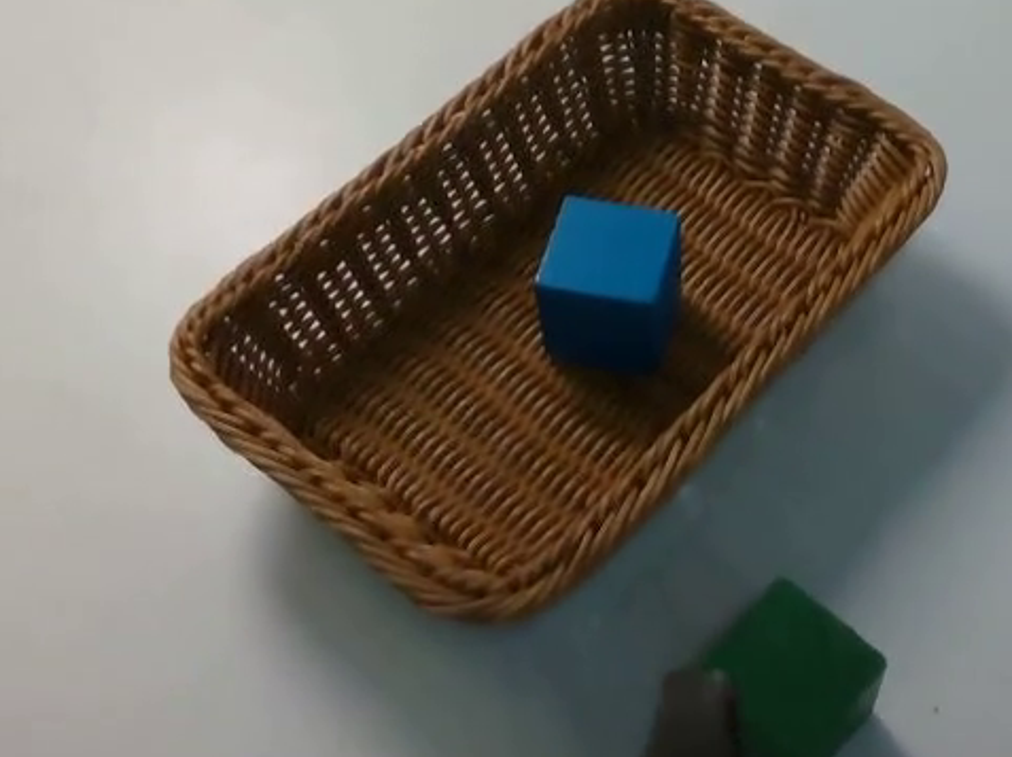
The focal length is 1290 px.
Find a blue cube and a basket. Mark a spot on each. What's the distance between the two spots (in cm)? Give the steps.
Blue cube: at (605, 280), depth ≈ 52.4 cm
Basket: at (497, 582), depth ≈ 44.6 cm
Offset across the image ≈ 11.8 cm
Depth offset = 52.4 - 44.6 = 7.8 cm
Total distance = sqrt(offset across the image^2 + depth offset^2) = sqrt(11.8^2 + 7.8^2) = 14.1 cm
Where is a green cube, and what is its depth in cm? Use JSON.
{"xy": [796, 681], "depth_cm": 44.6}
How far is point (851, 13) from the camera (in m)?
0.706
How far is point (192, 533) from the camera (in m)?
0.539
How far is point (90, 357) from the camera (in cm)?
58.8
